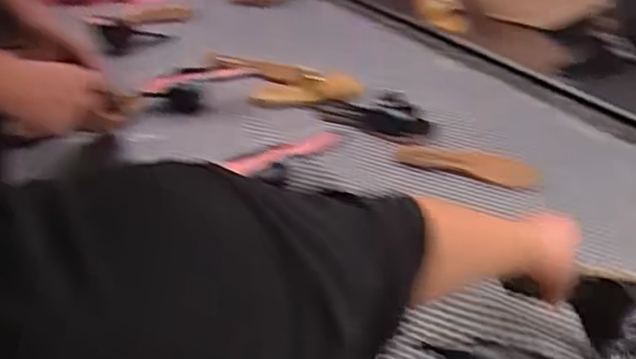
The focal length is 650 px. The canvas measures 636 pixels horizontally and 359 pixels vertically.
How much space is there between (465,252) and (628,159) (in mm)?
768

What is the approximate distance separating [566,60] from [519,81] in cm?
17.7

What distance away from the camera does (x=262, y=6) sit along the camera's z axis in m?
1.779

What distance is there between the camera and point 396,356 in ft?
2.307

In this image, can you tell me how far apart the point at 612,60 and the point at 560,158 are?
25.5cm

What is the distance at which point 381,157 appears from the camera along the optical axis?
1081 millimetres

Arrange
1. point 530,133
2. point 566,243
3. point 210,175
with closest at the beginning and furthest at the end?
point 210,175, point 566,243, point 530,133

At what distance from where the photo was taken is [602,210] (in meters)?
1.081

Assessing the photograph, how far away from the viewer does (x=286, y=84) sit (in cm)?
133.9

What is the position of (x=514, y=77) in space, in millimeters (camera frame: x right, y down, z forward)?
(433, -224, 1432)

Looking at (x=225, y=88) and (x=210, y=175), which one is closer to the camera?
(x=210, y=175)

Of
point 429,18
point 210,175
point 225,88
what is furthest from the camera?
point 429,18

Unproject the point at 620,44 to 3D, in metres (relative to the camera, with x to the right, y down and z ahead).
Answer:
(0.696, -0.310, 1.494)

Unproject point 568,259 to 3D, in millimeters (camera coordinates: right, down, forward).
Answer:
(262, 84, 678)

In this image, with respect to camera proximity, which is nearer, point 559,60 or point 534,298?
point 534,298

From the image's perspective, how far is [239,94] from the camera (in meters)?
1.216

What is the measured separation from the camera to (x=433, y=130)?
3.873 ft

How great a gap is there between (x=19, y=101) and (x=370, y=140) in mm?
584

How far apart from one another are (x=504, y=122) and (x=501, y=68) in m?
0.134

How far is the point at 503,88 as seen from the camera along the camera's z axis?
140.7 centimetres

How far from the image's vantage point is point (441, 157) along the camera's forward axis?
1.106 metres

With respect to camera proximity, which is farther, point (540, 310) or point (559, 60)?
point (559, 60)

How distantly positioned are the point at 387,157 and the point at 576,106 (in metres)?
0.484
